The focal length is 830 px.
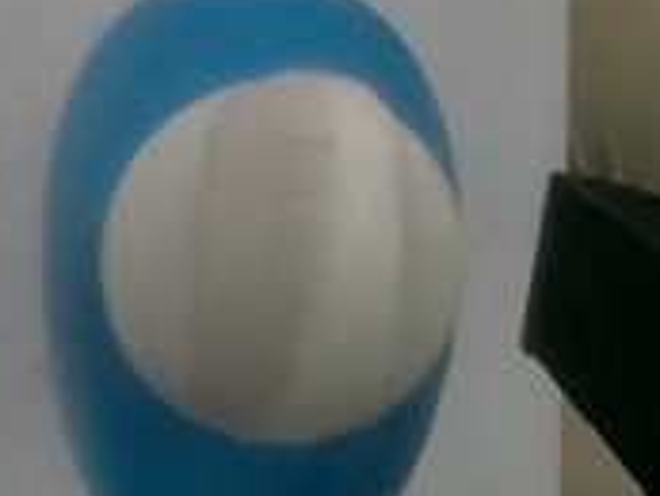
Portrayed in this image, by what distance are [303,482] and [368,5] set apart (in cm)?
19.3

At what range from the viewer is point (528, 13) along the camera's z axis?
0.272 meters

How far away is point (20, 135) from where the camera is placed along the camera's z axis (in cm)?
24.4

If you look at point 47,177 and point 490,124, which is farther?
point 490,124

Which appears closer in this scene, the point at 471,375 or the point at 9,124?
the point at 9,124

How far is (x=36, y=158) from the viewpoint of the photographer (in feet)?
0.805

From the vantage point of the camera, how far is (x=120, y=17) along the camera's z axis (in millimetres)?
247

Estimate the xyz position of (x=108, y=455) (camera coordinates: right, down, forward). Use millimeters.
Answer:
(-27, 25, 99)

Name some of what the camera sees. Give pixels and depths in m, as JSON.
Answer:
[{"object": "cap", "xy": [276, 257], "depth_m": 0.066}, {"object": "bottle", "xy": [253, 494], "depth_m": 0.096}]

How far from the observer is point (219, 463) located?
9.3 centimetres

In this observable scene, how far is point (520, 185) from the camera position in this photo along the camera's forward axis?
276mm

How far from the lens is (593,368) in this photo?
10.0 cm

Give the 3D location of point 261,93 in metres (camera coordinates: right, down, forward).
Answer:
(-0.006, -0.012, 0.066)

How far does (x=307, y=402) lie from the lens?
2.87 inches

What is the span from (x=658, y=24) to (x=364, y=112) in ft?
1.221

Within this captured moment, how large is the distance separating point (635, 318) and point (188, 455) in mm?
49

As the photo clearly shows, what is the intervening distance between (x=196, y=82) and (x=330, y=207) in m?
0.029

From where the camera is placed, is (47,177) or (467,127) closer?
(47,177)
